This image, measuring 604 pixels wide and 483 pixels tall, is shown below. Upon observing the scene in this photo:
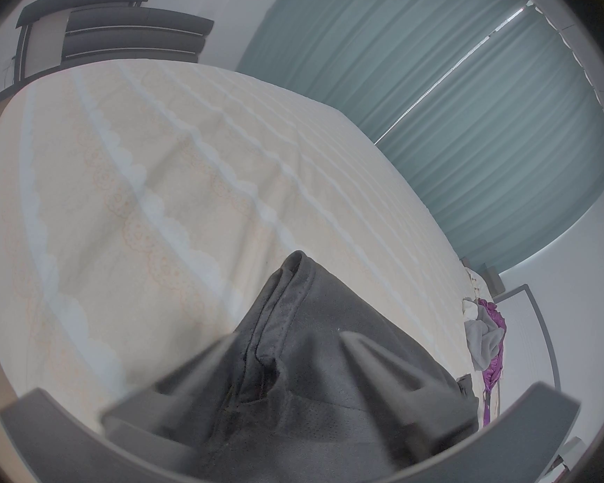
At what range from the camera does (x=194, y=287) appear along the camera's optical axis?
0.307 feet

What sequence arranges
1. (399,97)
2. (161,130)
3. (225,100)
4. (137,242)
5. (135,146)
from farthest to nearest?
(399,97) → (225,100) → (161,130) → (135,146) → (137,242)

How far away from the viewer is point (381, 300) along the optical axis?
204 millimetres

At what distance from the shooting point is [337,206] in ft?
0.818

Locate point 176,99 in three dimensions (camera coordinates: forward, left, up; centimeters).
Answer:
(17.0, 16.4, 19.4)

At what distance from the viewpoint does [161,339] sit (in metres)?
0.069

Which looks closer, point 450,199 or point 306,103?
point 306,103

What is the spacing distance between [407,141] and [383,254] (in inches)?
56.20

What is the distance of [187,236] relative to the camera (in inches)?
4.17

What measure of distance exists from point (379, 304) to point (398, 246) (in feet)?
0.561

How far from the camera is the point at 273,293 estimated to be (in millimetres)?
119

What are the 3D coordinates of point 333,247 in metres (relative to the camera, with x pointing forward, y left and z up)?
(0.195, -0.034, -0.006)

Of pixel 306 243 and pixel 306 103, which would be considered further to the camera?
pixel 306 103

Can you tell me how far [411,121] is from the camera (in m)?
1.120

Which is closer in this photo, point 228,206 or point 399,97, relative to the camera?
point 228,206

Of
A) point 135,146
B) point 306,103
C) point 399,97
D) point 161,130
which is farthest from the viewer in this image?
point 399,97

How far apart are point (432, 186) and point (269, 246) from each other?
5.398ft

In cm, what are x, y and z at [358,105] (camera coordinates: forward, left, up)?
(123.2, -47.1, 109.9)

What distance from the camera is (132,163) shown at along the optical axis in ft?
0.321

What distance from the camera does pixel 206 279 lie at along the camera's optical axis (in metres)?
0.100

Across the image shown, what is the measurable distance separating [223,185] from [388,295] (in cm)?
23.0

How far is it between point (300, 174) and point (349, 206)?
0.093 meters

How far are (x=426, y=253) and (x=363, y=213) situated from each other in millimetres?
303
